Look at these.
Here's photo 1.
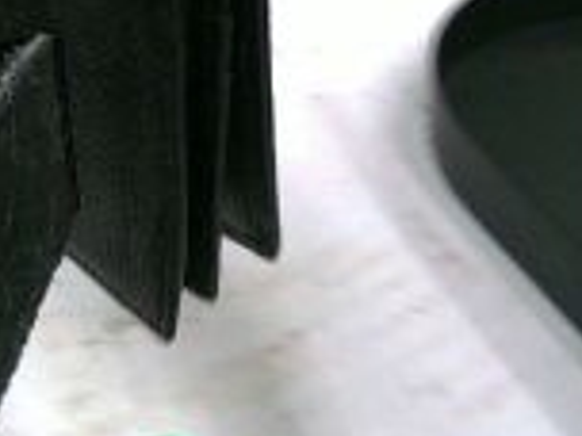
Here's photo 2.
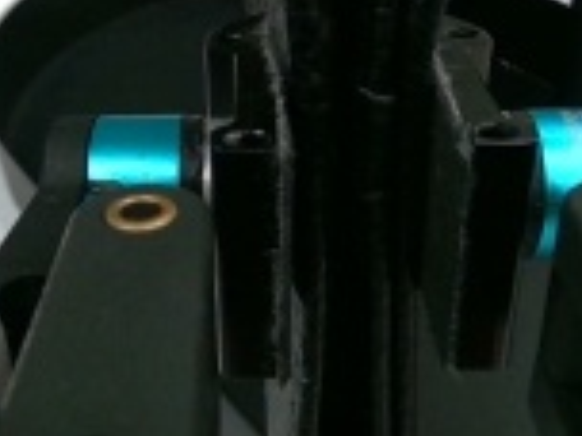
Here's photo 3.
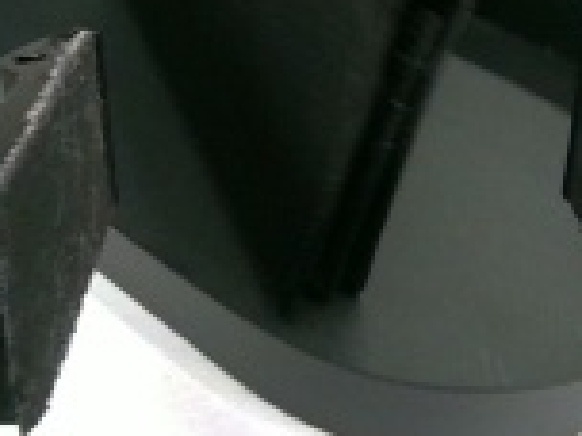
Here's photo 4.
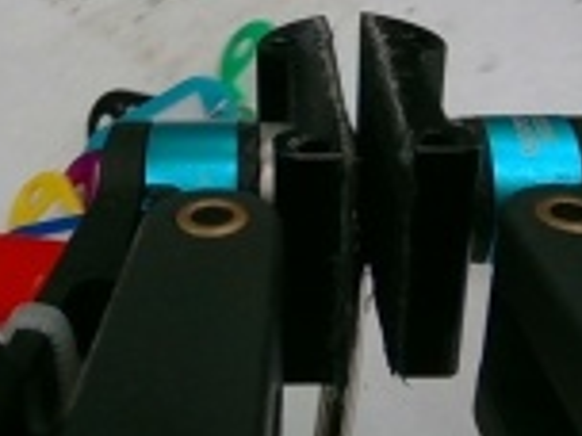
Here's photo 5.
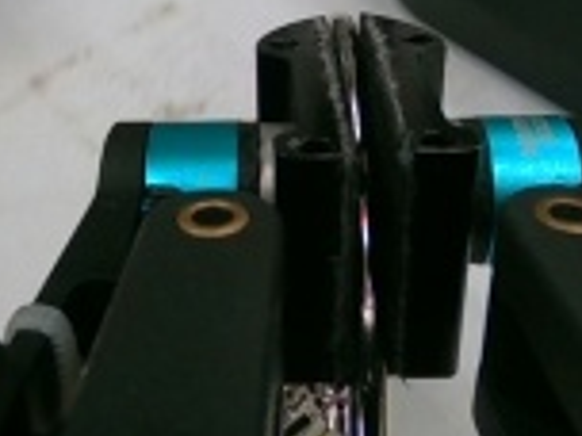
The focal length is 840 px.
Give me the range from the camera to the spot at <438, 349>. 9 cm
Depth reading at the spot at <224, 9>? 37 cm
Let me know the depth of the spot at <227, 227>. 7 cm
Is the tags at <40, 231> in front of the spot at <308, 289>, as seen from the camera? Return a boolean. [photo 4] false
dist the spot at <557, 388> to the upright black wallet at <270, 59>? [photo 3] 10 cm
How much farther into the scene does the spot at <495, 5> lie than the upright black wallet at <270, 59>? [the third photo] 6 cm
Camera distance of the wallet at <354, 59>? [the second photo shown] 9 cm
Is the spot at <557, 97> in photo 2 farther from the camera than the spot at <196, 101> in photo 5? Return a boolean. false
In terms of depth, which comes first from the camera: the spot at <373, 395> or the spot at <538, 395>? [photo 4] the spot at <538, 395>
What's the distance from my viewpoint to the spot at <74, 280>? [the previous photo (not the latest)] 8 cm
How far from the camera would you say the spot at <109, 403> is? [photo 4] 5 cm
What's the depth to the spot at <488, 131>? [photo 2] 8 cm
